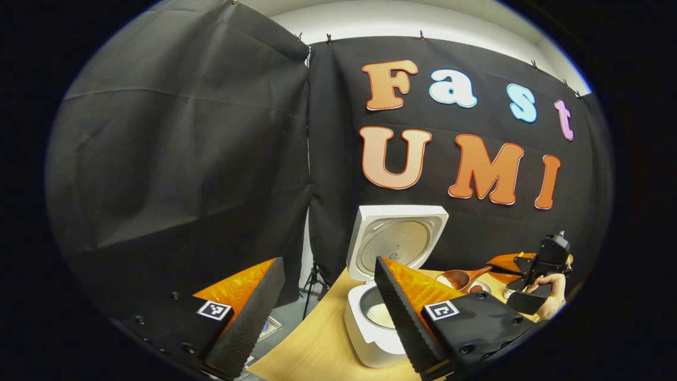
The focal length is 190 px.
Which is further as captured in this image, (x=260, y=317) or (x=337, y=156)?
(x=337, y=156)

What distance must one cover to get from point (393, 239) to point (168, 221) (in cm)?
57.8

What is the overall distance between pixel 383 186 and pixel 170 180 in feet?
2.74

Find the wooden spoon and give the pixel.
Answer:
(460, 278)

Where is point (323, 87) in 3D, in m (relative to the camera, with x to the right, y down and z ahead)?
(-0.076, -0.615, 0.872)

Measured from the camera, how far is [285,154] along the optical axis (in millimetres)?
810

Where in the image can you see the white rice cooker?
[373, 339]

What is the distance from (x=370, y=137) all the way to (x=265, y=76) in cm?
56.5

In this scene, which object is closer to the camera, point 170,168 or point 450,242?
point 170,168

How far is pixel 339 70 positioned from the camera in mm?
840

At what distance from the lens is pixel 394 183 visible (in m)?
0.85

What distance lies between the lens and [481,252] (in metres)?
0.71

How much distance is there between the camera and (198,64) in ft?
1.08

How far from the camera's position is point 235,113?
0.52m

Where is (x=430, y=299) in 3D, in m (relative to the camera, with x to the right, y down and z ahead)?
(0.052, 0.069, 0.081)

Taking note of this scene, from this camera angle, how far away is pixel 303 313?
1088 mm

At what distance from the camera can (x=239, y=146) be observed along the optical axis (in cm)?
56.4

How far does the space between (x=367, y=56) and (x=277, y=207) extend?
977mm
